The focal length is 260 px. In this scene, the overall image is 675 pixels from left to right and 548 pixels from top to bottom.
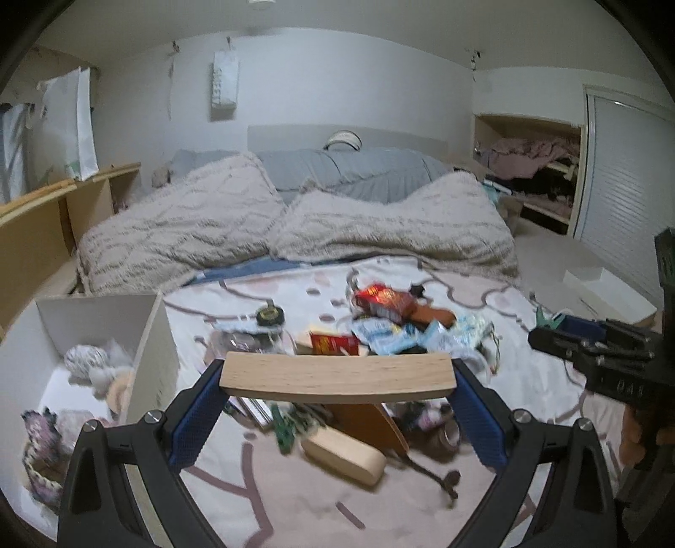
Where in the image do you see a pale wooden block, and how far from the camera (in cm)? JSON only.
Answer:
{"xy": [338, 375], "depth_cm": 9.7}

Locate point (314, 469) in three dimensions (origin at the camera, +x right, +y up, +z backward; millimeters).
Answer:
(-20, -182, -215)

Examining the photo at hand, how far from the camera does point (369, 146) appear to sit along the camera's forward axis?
1.222 m

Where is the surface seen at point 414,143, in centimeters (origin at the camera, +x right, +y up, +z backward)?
(46.3, 84.1, -127.2)

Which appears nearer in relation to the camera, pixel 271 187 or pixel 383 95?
pixel 271 187

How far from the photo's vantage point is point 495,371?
314 millimetres

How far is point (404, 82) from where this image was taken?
1.061 meters

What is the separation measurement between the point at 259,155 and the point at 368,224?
536 mm

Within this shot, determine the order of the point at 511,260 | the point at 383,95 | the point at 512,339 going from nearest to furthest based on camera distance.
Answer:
the point at 512,339, the point at 511,260, the point at 383,95

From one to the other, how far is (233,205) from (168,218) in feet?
0.644

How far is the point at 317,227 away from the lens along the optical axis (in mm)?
646

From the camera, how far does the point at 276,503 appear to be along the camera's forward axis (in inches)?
6.95

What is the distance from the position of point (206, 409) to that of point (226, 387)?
1.4cm

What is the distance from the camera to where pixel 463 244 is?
1.884 feet

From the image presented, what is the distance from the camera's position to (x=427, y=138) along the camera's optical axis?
4.181 feet

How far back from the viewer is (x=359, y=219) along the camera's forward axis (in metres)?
0.665

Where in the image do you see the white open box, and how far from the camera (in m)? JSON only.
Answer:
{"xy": [151, 337], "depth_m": 0.216}

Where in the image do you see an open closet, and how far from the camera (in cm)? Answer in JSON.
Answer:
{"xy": [535, 173], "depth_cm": 97.9}

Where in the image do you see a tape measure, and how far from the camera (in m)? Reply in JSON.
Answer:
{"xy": [270, 313], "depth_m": 0.429}

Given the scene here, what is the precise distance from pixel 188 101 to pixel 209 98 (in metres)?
0.108

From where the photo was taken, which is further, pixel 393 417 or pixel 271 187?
pixel 271 187
